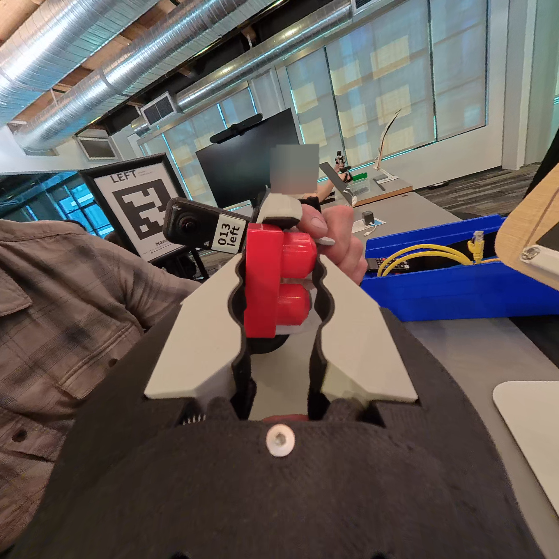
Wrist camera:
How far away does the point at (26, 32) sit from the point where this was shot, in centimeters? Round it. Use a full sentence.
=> The point at (26, 32) is at a depth of 225 centimeters.
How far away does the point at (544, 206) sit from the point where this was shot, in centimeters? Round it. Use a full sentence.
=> The point at (544, 206) is at a depth of 21 centimeters.
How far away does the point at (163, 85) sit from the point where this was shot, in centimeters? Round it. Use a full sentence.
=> The point at (163, 85) is at a depth of 431 centimeters.
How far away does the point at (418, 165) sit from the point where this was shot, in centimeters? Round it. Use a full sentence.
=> The point at (418, 165) is at a depth of 427 centimeters.
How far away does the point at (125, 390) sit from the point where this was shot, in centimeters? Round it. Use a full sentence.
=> The point at (125, 390) is at a depth of 6 centimeters.
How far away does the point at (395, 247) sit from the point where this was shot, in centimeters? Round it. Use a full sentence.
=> The point at (395, 247) is at a depth of 55 centimeters.
